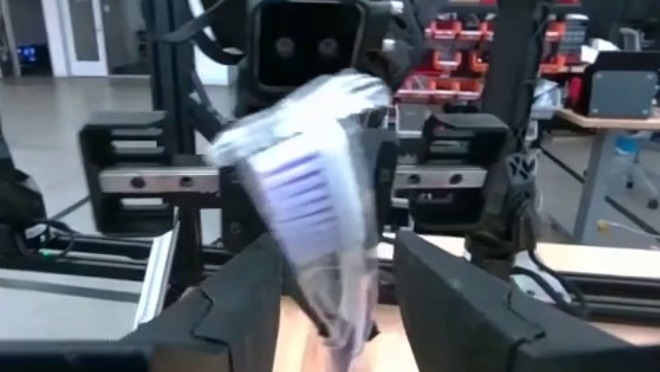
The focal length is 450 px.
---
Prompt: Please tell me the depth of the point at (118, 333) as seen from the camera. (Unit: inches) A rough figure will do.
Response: Around 66 inches

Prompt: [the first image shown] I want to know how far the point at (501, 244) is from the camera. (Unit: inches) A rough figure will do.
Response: Around 20 inches

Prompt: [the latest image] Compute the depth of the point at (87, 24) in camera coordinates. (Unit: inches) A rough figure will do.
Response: Around 198 inches

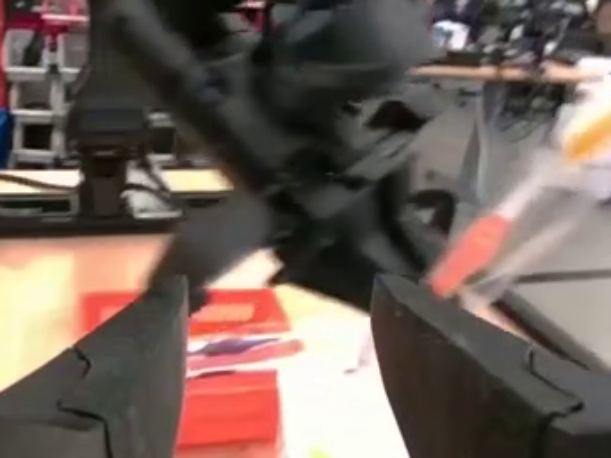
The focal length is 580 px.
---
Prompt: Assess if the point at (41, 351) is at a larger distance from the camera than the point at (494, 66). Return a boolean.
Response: False

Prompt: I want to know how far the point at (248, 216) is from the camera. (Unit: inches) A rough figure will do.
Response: Around 8 inches

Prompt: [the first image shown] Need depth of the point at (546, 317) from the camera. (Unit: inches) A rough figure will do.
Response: Around 3 inches

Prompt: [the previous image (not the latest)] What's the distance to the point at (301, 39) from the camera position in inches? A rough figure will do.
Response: Around 7 inches

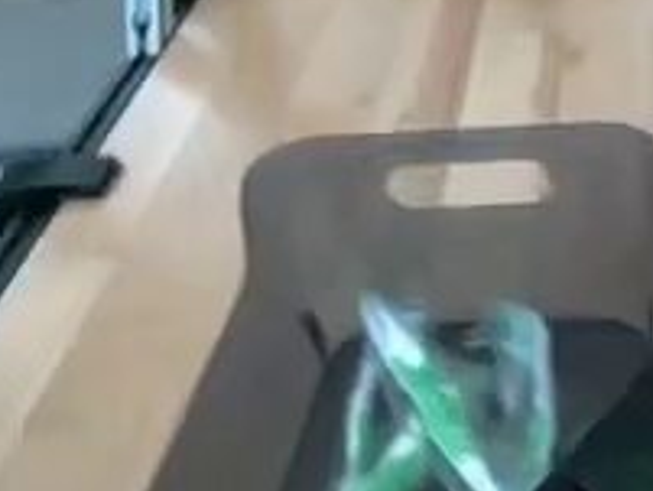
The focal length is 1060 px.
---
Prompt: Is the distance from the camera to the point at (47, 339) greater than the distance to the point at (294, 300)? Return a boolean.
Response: True

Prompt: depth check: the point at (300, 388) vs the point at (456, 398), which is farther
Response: The point at (300, 388)

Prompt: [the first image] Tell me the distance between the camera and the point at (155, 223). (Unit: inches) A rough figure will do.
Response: Around 8 inches

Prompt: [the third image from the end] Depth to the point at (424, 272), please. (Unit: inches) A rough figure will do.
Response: Around 3 inches

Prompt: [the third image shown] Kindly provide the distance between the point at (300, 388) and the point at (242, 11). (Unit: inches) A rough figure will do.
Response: Around 13 inches

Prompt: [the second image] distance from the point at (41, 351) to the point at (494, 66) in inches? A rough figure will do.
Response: Around 102 inches

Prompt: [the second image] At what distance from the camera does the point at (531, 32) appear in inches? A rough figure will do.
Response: Around 126 inches

